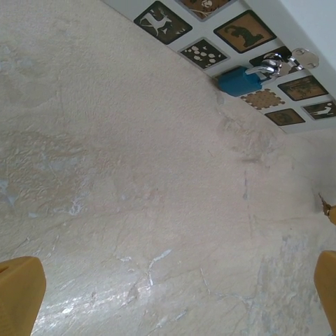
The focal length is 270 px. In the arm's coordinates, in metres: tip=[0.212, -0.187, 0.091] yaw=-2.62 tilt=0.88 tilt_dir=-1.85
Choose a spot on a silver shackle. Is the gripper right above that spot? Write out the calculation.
Silver shackle: pixel (270, 66)
Going straight down, the gripper lands at: (86, 238)
Error right in the image ≈ 0.101 m
Error up in the image ≈ 0.112 m
Image right, in the arm's axes = (cos(yaw), sin(yaw)) = (cos(-2.62), sin(-2.62)) = (-0.867, -0.498)
Image up, in the arm's axes = (-sin(yaw), cos(yaw)) = (0.498, -0.867)
Move = error right · image right + error up · image up = 0.101 · (-0.867, -0.498) + 0.112 · (0.498, -0.867) = (-0.032, -0.147) m
Target = tip + move = (0.212, -0.187) + (-0.032, -0.147) = (0.180, -0.334) m
Distance to move = √((-0.032)² + (-0.147)²) = 0.150 m
Lined up (within 0.02 m)? 0.150 ≥ 0.02, so no
